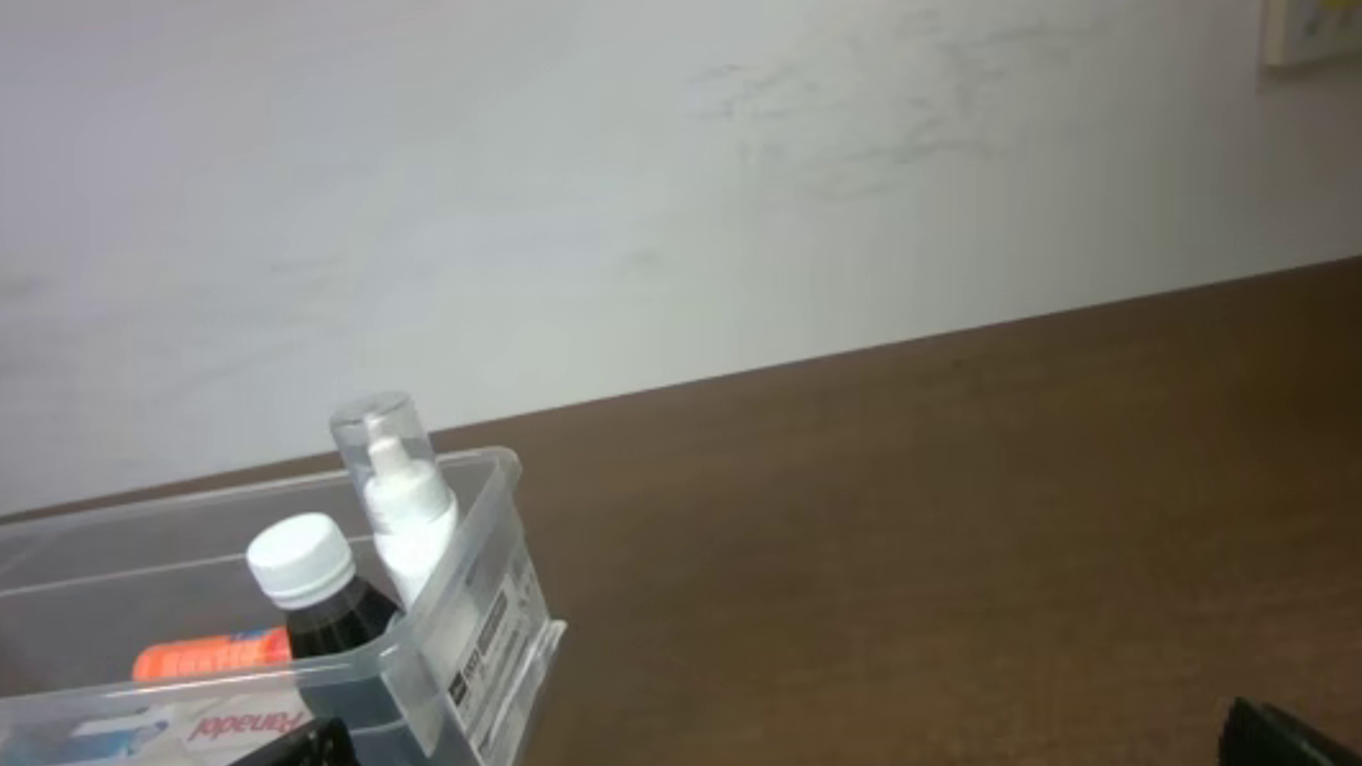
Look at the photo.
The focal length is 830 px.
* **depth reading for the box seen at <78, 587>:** 0.370 m
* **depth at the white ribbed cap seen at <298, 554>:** 0.289 m
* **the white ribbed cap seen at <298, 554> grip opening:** 0.032 m
